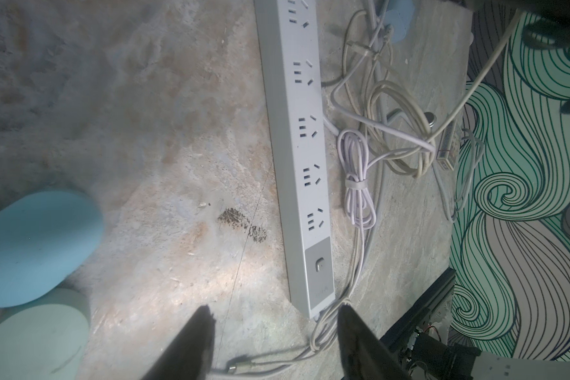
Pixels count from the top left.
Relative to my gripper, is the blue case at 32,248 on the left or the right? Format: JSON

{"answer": "left"}

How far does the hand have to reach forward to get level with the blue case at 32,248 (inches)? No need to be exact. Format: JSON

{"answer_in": 1}

